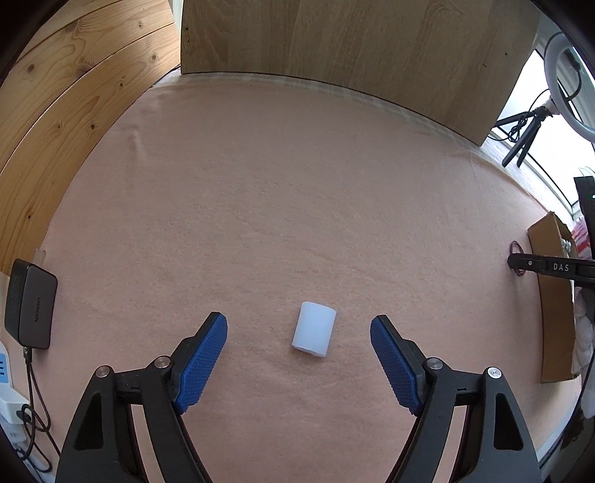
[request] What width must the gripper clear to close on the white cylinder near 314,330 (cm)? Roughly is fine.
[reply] 2
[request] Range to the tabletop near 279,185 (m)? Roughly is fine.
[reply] 0.18
